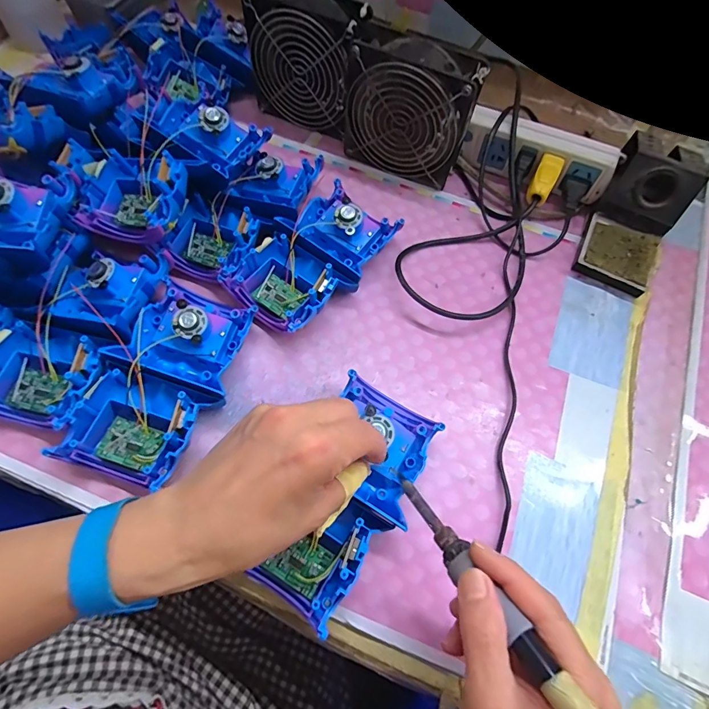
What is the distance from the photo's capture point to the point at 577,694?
0.18 metres

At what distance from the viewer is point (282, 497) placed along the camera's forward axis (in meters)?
0.20

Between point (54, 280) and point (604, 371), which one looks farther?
point (604, 371)

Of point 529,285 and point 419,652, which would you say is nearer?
point 419,652

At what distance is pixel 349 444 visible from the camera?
0.21 meters

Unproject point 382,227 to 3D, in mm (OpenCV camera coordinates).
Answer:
(26, -120, 398)

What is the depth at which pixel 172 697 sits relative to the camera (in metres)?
0.33

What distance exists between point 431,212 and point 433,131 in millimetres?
77

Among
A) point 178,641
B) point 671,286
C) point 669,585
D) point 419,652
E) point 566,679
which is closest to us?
point 566,679

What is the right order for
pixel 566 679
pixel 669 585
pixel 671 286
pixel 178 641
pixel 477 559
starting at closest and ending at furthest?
1. pixel 566 679
2. pixel 477 559
3. pixel 669 585
4. pixel 178 641
5. pixel 671 286

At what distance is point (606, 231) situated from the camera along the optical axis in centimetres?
42.8

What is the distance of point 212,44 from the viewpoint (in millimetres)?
471

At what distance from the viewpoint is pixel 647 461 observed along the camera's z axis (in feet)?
1.13

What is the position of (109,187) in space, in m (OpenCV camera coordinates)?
(-0.209, -0.142, 0.358)

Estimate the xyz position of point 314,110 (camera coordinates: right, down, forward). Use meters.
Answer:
(-0.044, -0.270, 0.466)

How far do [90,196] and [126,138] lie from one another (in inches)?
3.18

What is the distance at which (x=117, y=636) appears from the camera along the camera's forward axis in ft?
1.24

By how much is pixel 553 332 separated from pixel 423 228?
6.49 inches

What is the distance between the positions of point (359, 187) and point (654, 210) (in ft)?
0.96

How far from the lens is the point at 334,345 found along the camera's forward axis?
37.0 cm

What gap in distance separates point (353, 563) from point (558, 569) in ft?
0.50

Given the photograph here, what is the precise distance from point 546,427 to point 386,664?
213 millimetres

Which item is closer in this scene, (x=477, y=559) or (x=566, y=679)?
(x=566, y=679)
